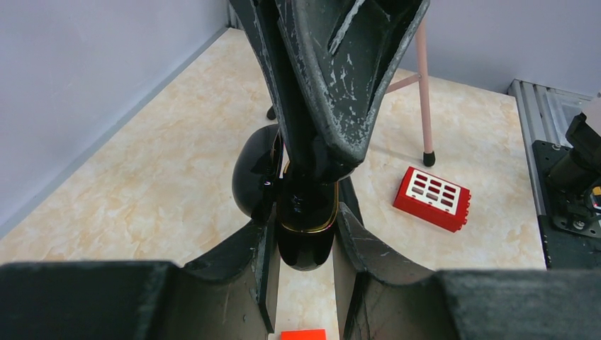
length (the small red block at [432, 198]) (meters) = 0.10
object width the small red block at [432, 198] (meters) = 0.07
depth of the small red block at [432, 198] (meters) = 0.45
